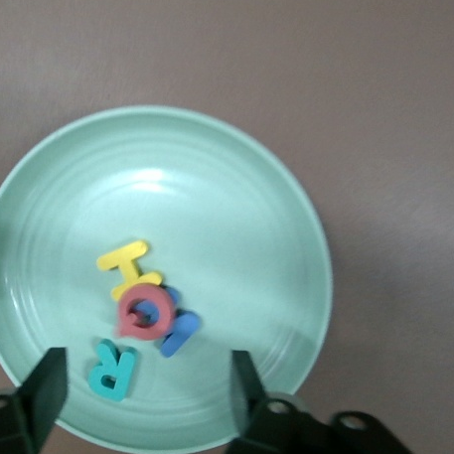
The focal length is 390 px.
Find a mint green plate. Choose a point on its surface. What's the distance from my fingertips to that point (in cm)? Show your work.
Where the fingertips would meet: pixel (148, 377), depth ≈ 16.4 cm
Mint green plate: pixel (173, 178), depth ≈ 22.4 cm
Forward = object depth - fingertip depth = 22.4 - 16.4 = 6.0 cm
Right of the fingertips ≈ 1.1 cm
Down from the fingertips ≈ -9.3 cm
Straight-line distance = √(forward² + right² + down²) = √(6.0² + 1.1² + (-9.3)²) = 11.1 cm
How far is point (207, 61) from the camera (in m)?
0.219
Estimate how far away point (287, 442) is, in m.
0.095
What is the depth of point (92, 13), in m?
0.221
